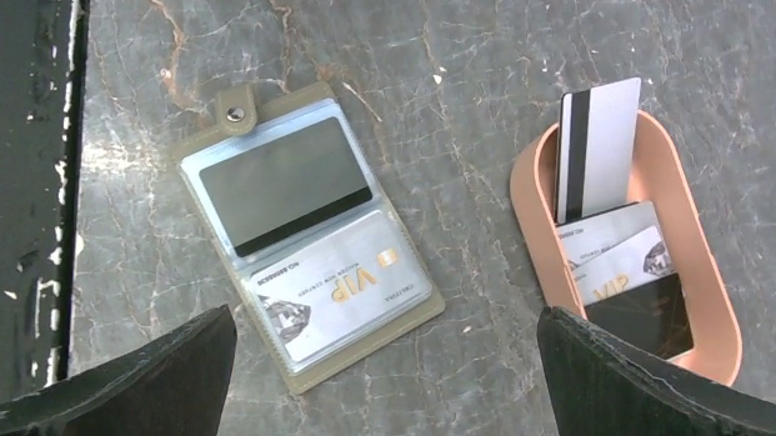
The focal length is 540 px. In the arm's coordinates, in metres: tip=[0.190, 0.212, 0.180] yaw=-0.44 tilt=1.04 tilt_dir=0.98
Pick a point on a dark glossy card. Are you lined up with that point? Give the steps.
Dark glossy card: pixel (641, 314)
Going straight down, the gripper lands at: (319, 324)
Offset right in the picture: about 0.206 m
Offset up in the picture: about 0.006 m
Picture right, in the arm's axes = (cos(yaw), sin(yaw)) = (cos(-0.44), sin(-0.44)) = (0.905, -0.426)
Picture up, in the arm's axes = (-sin(yaw), cos(yaw)) = (0.426, 0.905)
Move = offset right * picture right + offset up * picture up = 0.206 * (0.905, -0.426) + 0.006 * (0.426, 0.905) = (0.189, -0.082) m
Goal = tip + move = (0.190, 0.212) + (0.189, -0.082) = (0.379, 0.130) m
Distance to move = sqrt(0.189^2 + (-0.082)^2) = 0.206 m
Lined up (within 0.02 m)? 0.206 >= 0.02, so no
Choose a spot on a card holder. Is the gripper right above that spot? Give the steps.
Card holder: pixel (711, 357)
Going straight down, the gripper lands at: (319, 324)
Offset right in the picture: about 0.253 m
Offset up in the picture: about -0.023 m
Picture right, in the arm's axes = (cos(yaw), sin(yaw)) = (cos(-0.44), sin(-0.44)) = (0.905, -0.426)
Picture up, in the arm's axes = (-sin(yaw), cos(yaw)) = (0.426, 0.905)
Move = offset right * picture right + offset up * picture up = 0.253 * (0.905, -0.426) + (-0.023) * (0.426, 0.905) = (0.219, -0.129) m
Goal = tip + move = (0.190, 0.212) + (0.219, -0.129) = (0.409, 0.083) m
Distance to move = sqrt(0.219^2 + (-0.129)^2) = 0.254 m
Lined up (within 0.02 m)? 0.254 >= 0.02, so no
